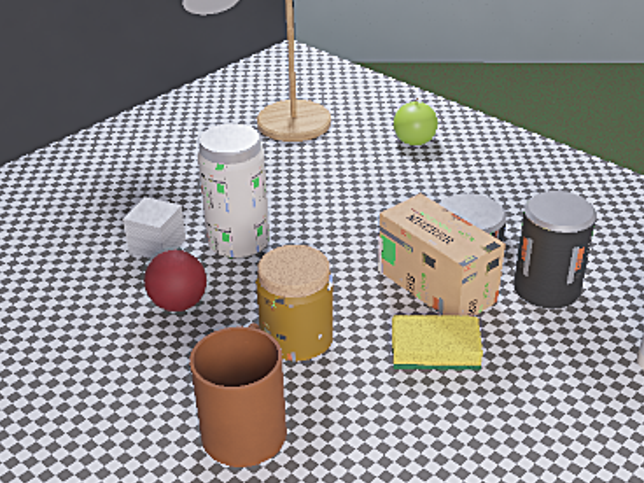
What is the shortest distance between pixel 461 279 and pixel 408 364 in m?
0.103

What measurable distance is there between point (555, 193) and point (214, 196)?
370 millimetres

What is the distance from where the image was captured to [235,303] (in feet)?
3.325

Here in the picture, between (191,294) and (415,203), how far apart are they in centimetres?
26.4

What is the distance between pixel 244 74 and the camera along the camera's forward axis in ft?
4.836

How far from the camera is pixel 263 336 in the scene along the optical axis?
0.825 meters

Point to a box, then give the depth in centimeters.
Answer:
(440, 258), 95.3 centimeters

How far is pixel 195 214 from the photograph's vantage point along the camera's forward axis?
1.157 metres

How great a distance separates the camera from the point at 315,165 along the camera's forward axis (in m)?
1.247

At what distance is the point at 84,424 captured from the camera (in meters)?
0.872

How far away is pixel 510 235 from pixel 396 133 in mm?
250

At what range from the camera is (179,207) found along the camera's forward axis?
3.551 feet

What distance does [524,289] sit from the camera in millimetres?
994

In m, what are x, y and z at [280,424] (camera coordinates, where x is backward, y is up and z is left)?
(-0.826, -0.165, 0.037)

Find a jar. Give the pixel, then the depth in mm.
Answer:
(233, 189), 1019 mm

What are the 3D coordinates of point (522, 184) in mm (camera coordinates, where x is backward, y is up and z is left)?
(-1199, 73, -260)
